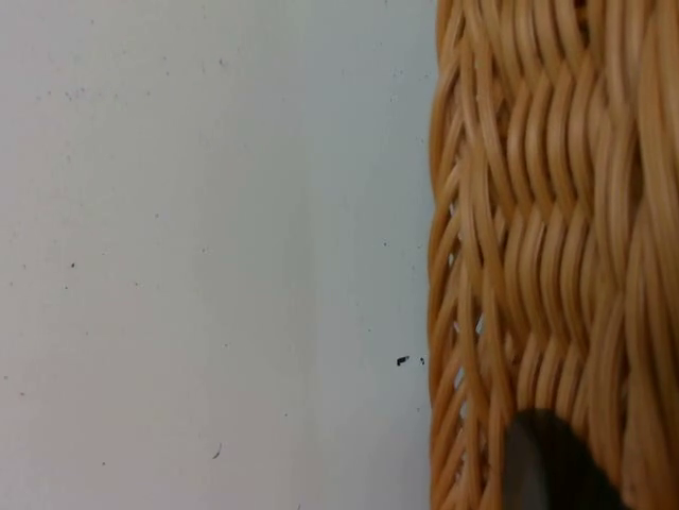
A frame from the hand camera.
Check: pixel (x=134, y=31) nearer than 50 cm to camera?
yes
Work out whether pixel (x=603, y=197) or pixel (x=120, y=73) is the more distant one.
pixel (x=120, y=73)
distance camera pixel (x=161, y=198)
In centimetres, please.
22.9
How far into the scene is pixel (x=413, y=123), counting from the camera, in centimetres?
29.5
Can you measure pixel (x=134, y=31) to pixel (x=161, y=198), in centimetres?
5.7
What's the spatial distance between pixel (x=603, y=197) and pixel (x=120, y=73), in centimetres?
17.5
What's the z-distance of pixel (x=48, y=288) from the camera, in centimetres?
20.8
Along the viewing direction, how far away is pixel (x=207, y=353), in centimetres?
24.1
